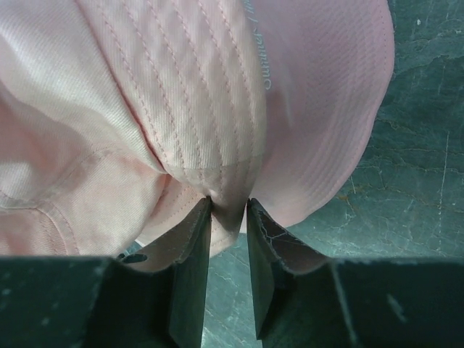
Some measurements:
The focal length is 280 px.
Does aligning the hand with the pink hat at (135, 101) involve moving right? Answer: No.
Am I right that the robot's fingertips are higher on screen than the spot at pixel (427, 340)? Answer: Yes.
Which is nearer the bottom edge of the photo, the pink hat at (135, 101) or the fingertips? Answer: The fingertips.
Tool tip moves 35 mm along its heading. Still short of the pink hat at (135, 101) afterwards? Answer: No.
